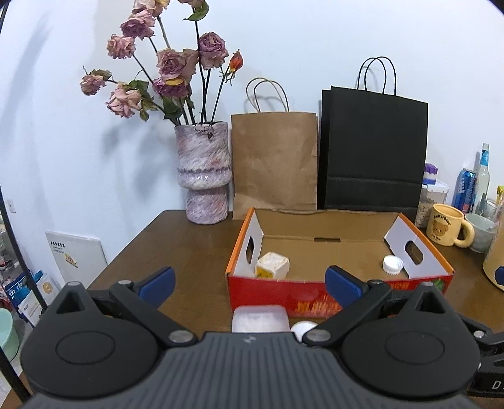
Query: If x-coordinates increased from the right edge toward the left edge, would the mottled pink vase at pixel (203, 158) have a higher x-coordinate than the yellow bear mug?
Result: yes
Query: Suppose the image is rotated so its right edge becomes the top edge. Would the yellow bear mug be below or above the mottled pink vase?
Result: above
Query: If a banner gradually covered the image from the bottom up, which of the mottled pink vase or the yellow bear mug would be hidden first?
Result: the yellow bear mug
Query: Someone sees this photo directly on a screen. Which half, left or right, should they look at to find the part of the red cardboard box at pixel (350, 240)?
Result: right
